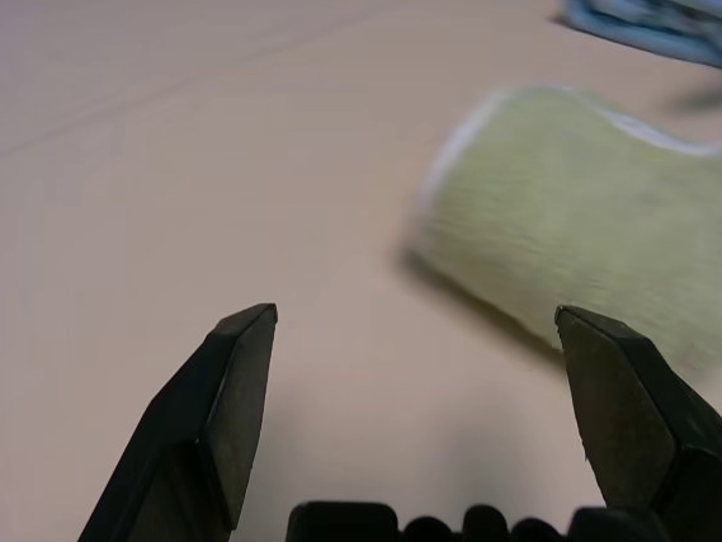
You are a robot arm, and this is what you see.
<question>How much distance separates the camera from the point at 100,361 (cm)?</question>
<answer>20.7 cm.</answer>
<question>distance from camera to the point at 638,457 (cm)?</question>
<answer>8.2 cm.</answer>
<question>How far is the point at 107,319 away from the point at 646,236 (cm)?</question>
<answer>22.6 cm.</answer>
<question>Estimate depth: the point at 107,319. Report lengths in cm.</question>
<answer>22.2 cm.</answer>
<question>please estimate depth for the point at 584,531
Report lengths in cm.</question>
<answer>6.0 cm.</answer>
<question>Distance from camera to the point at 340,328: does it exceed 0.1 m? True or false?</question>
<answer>True.</answer>
